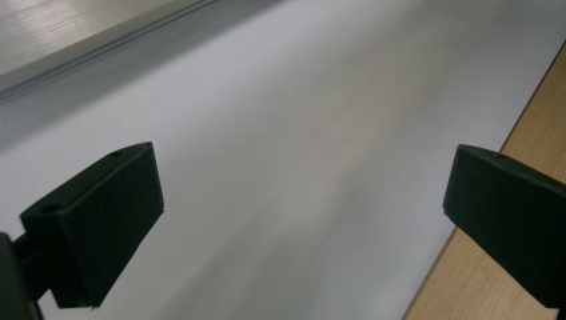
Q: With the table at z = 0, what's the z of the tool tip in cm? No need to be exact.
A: 4
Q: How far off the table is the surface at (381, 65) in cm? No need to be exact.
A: 0
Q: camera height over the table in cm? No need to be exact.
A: 14
